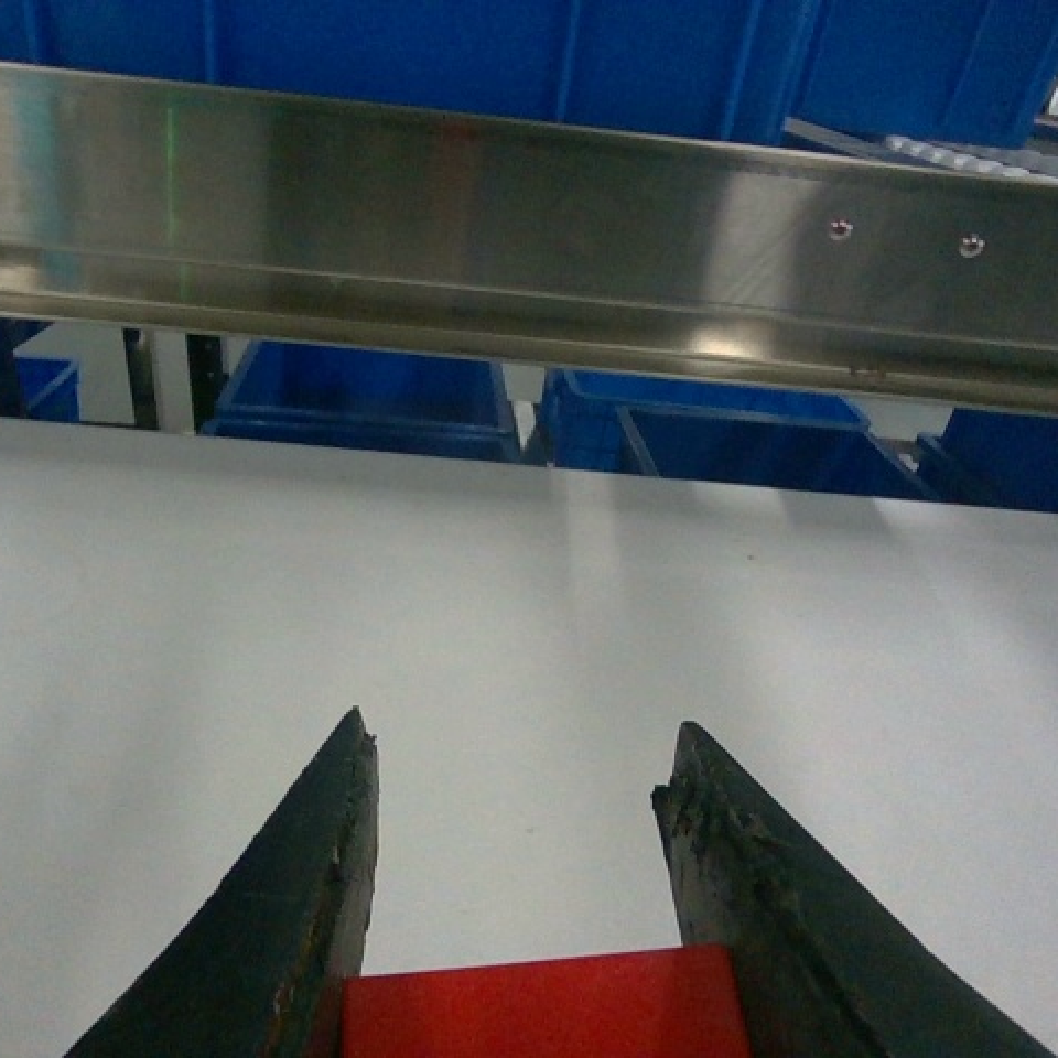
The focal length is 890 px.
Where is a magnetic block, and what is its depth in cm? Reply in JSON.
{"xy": [532, 1010], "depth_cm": 6.9}
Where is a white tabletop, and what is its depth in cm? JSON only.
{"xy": [115, 576], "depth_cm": 39.1}
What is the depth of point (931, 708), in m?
0.383
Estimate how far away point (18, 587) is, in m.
0.381
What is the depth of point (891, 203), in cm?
35.7
